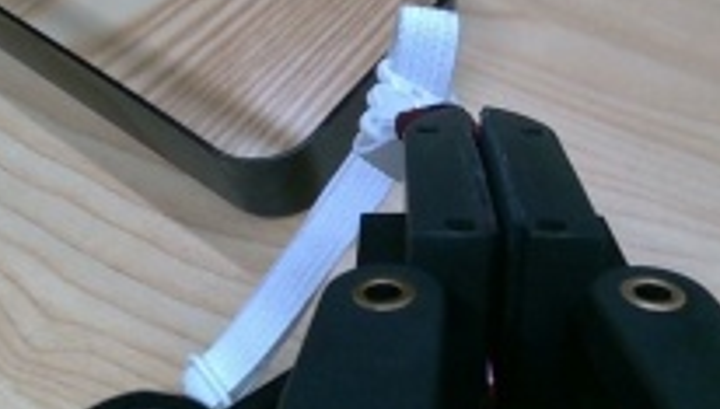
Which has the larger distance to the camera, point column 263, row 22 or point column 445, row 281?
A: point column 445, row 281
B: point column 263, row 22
B: point column 263, row 22
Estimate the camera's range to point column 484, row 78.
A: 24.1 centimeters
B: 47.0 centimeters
A: 24.1 centimeters
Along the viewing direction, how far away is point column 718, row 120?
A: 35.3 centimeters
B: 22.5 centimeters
B: 22.5 centimeters
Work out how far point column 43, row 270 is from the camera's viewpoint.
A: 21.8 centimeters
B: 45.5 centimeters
A: 21.8 centimeters
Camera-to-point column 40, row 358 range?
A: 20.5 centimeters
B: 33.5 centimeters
A: 20.5 centimeters
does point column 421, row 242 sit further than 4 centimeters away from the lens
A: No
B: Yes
B: Yes
